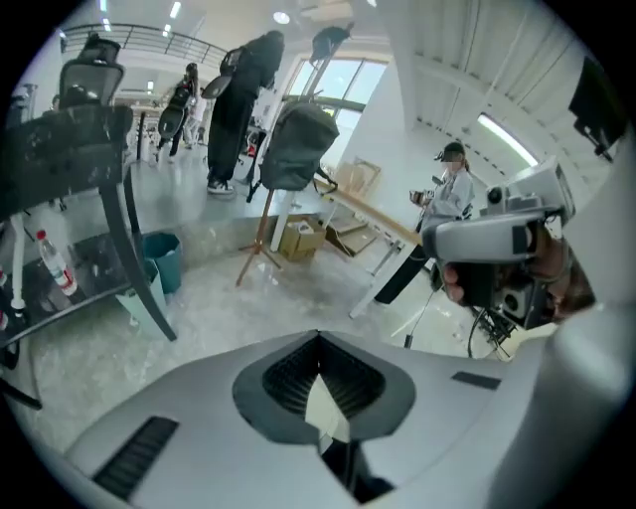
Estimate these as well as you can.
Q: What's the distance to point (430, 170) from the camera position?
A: 250.9 cm
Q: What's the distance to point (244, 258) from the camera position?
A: 116.8 cm
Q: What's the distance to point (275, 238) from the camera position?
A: 133.3 cm
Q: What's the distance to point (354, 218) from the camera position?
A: 308.4 cm
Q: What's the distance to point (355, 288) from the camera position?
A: 146.2 cm
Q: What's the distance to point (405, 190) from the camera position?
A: 289.4 cm
